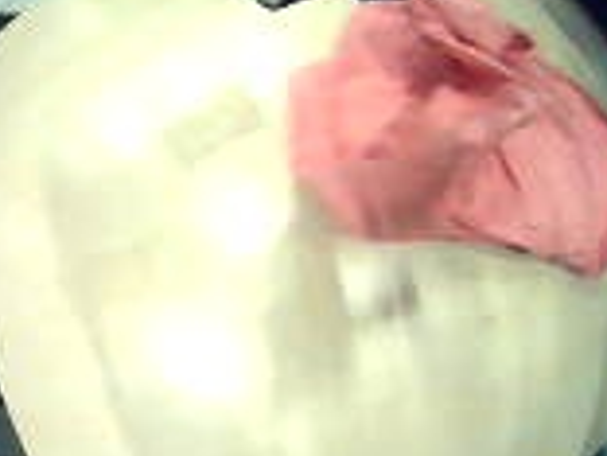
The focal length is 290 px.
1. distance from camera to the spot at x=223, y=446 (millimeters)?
That's 191mm.
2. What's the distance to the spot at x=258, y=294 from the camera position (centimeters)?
21.4cm, roughly.
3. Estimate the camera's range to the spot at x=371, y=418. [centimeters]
Somewhere near 20.8cm.
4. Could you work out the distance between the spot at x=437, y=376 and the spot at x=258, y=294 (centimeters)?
About 15.7cm apart.
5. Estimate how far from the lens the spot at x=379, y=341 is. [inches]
Looks like 8.6in.
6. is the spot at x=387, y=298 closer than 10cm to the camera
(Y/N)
N
